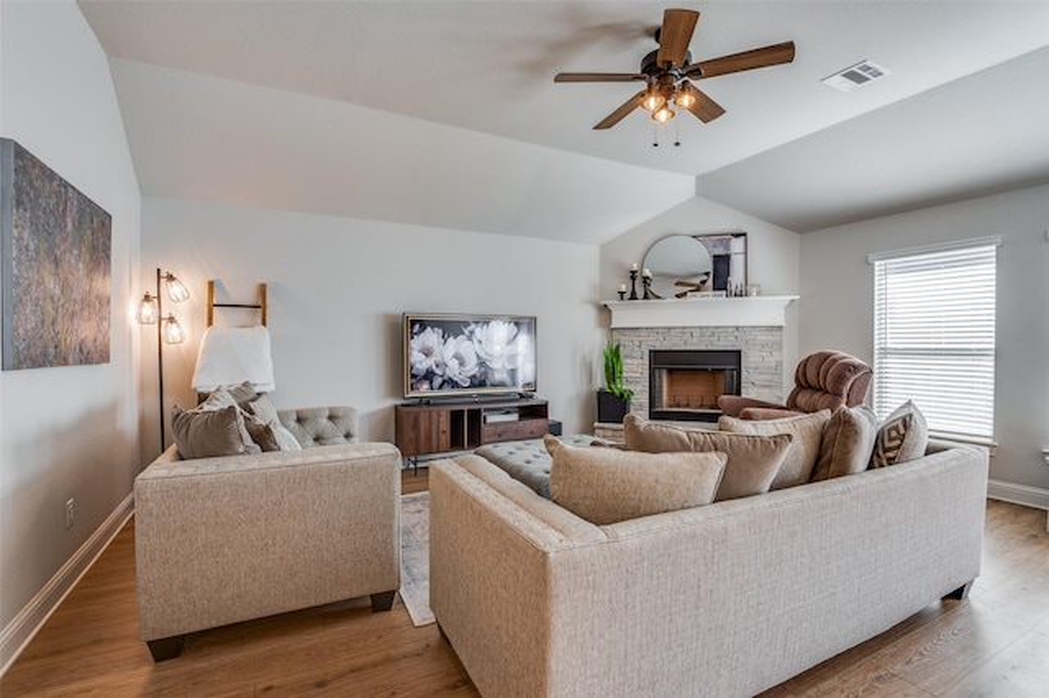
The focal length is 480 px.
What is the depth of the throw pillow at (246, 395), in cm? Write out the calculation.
Endpoints: (231, 405), (260, 393)
True size ~ 18.8 cm
Size in pixels = sqrt((260 - 231)**2 + (405 - 393)**2) = 31 px
Depth = focal length * true size / size in pixels = 480 * 18.8 / 31 = 291.1 cm
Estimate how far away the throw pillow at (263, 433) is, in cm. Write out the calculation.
Endpoints: (250, 415), (270, 452)
True size ~ 18.4 cm
Size in pixels = sqrt((270 - 250)**2 + (452 - 415)**2) = 42 px
Depth = focal length * true size / size in pixels = 480 * 18.4 / 42 = 210.3 cm
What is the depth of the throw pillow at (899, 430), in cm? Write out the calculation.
Endpoints: (907, 400), (907, 462)
True size ~ 25.6 cm
Size in pixels = 462 - 400 = 62 px
Depth = focal length * true size / size in pixels = 480 * 25.6 / 62 = 198.2 cm
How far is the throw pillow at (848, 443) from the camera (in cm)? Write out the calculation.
Endpoints: (856, 406), (839, 477)
True size ~ 28.0 cm
Size in pixels = sqrt((856 - 839)**2 + (477 - 406)**2) = 73 px
Depth = focal length * true size / size in pixels = 480 * 28.0 / 73 = 184.1 cm
